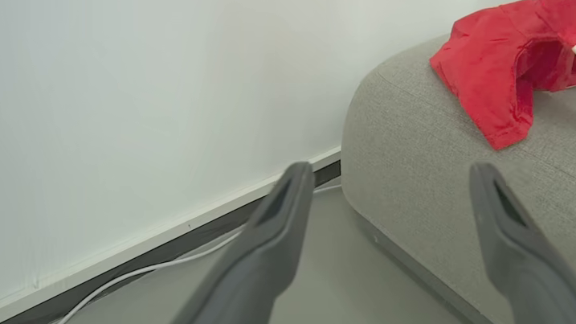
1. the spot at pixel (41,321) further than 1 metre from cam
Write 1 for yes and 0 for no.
0
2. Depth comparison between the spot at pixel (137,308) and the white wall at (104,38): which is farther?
spot at pixel (137,308)
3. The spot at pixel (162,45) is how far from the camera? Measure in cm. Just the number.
47.6
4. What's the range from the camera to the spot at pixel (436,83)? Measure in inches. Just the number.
16.4
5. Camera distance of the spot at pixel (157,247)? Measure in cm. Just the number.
59.7
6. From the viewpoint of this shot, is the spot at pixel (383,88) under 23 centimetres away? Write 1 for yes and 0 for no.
0
